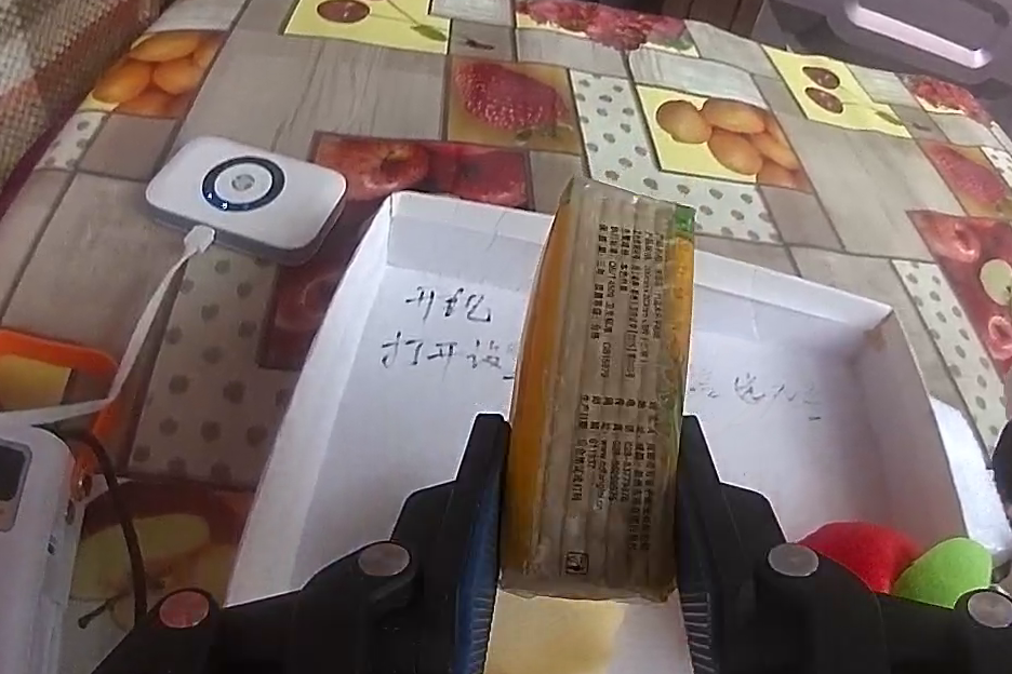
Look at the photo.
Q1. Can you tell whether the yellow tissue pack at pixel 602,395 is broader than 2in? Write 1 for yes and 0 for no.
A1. 0

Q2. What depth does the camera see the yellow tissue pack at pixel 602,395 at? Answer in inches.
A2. 4.2

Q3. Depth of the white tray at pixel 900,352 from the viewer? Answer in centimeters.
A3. 29.5

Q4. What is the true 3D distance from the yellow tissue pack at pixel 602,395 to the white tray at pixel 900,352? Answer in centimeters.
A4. 24.3

